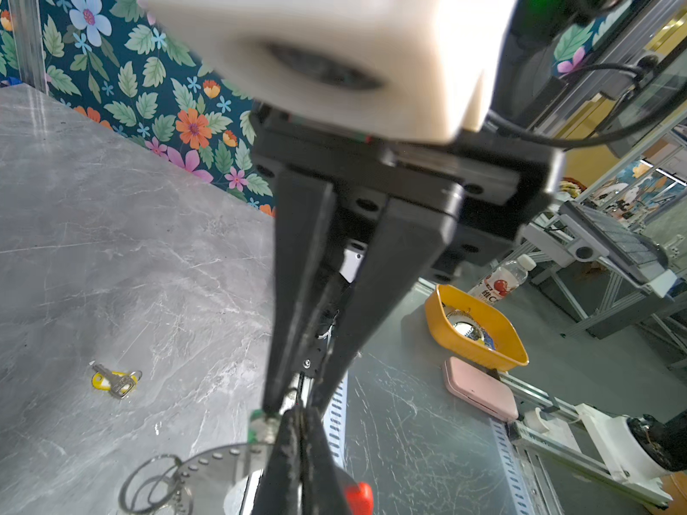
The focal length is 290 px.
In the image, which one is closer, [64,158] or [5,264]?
[5,264]

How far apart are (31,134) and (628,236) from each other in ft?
3.732

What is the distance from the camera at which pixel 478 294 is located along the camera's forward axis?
2.863 feet

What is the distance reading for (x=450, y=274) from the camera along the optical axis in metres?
0.134

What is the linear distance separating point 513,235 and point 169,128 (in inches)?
30.56

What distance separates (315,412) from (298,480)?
0.024 metres

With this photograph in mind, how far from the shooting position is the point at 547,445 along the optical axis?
25.99 inches

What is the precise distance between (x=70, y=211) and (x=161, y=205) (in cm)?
14.5

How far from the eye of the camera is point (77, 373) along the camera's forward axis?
0.301 meters

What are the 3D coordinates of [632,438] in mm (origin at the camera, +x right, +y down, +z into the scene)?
(617, 366, 717)

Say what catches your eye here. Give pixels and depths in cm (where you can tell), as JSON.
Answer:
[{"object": "yellow tag", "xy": [116, 381], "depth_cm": 31.6}, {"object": "orange bowl", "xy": [475, 330]}, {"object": "pink case", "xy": [481, 395], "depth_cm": 62.9}]

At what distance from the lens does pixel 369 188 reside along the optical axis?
0.322 feet

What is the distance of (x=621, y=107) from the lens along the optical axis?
45.7cm

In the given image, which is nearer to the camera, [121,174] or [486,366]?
[121,174]

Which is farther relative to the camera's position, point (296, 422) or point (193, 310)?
point (193, 310)

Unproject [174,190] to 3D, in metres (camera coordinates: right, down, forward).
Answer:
(-0.365, -0.136, 0.577)

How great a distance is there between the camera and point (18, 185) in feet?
1.299

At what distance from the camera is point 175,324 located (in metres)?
0.403
